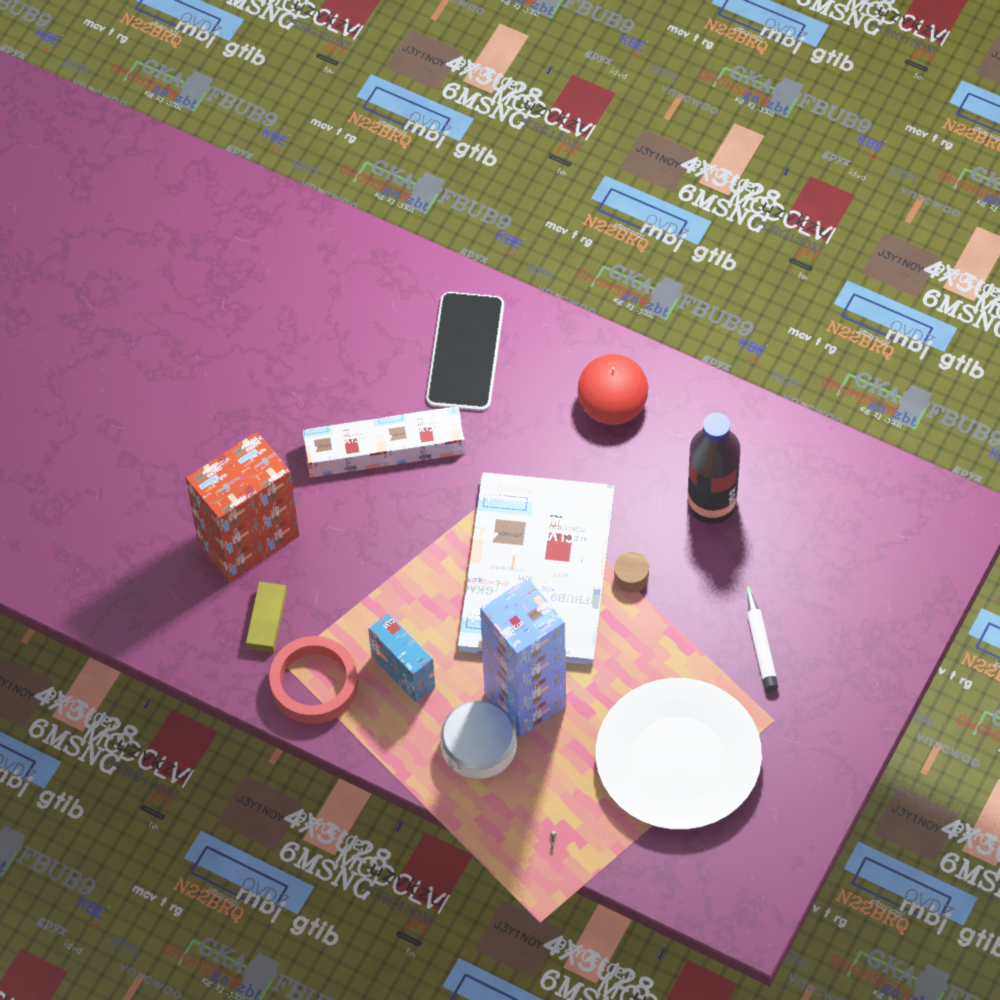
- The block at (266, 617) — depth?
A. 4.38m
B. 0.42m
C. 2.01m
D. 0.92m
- A
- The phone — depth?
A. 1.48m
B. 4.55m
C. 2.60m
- B
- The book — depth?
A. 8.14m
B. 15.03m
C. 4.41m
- C
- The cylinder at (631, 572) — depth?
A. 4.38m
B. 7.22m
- A
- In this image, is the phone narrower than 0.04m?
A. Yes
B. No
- B
